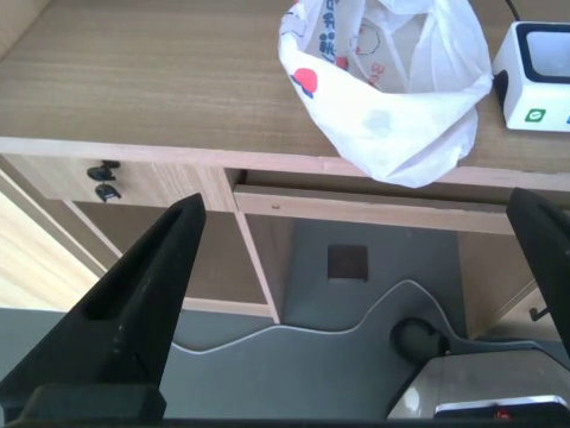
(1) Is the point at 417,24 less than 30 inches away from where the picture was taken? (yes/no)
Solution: yes
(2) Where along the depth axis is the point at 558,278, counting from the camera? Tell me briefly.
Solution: The point at 558,278 sits about 3.8 inches away.
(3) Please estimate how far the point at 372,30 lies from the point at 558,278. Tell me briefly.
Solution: Just about 20.6 inches.
